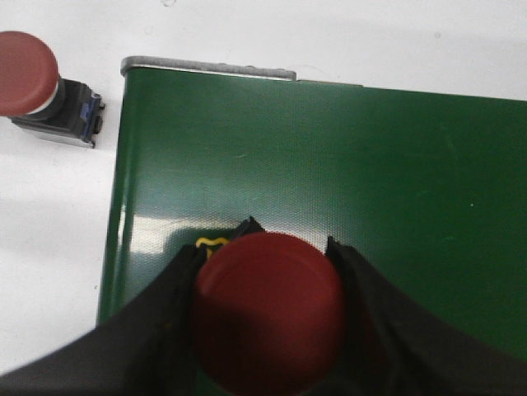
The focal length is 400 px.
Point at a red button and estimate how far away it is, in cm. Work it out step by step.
Location: (28, 62)
Edges: (29, 35), (29, 112)
Apparent size = 112 - 35 = 77 px
True size: about 3.5 cm
Distance from the camera = focal length * true size / apparent size = 400 * 3.5 / 77 = 18.2 cm
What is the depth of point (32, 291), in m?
0.229
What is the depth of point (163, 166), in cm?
18.0
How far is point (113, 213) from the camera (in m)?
0.177
